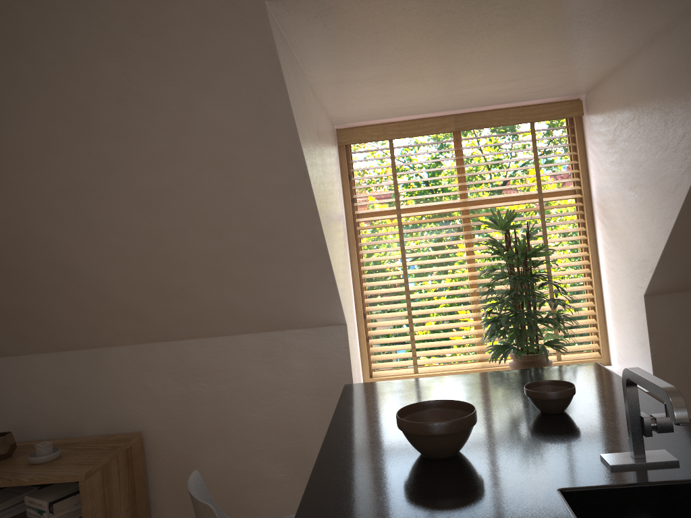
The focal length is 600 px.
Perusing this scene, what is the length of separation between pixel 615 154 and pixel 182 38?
2.27 metres

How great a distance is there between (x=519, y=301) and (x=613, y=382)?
1169 mm

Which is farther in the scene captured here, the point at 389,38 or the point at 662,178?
the point at 662,178

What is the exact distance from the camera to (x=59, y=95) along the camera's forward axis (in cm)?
193

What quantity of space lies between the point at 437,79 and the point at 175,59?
133 centimetres

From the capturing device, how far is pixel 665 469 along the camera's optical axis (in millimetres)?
1295

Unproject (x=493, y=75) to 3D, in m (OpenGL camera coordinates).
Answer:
(0.69, 0.74, -2.80)

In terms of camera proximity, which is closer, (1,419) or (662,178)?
(662,178)

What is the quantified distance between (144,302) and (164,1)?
1563 millimetres

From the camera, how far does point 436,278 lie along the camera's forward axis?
3538mm

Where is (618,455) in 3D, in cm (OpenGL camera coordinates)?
(63, -51, -137)

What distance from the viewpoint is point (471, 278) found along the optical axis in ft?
11.9

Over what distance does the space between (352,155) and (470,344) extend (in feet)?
4.48

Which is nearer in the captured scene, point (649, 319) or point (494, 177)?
point (649, 319)

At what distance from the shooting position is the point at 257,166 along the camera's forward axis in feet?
7.18

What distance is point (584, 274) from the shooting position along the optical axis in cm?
357

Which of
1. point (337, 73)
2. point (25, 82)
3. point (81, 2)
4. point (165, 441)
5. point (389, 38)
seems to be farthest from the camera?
point (165, 441)

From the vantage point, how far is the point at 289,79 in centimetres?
200

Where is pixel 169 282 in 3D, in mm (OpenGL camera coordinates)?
(-802, -224, -2717)

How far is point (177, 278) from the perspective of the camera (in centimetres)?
269

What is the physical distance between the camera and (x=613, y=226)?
3209 millimetres

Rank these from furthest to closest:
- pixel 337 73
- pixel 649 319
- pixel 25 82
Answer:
pixel 649 319, pixel 337 73, pixel 25 82

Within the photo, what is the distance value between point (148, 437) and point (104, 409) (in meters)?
0.28
